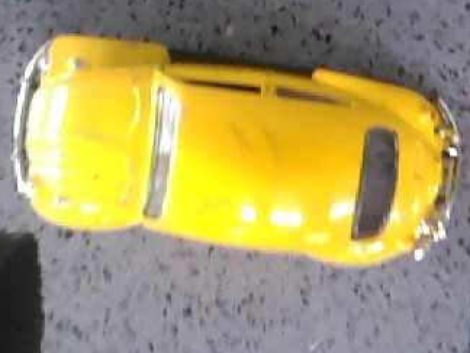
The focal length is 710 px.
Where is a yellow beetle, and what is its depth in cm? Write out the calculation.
Pixel: (331, 166)
Edge pixels: (223, 243), (246, 67)
Apparent size = √((246 − 223)² + (243 − 67)²) = 177 px
Actual size ≈ 4.3 cm
Depth = focal length × actual size ÷ apparent size = 710 × 4.3 ÷ 177 = 17.2 cm
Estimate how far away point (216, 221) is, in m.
0.167
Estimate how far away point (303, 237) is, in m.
0.168
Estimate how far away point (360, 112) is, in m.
0.173
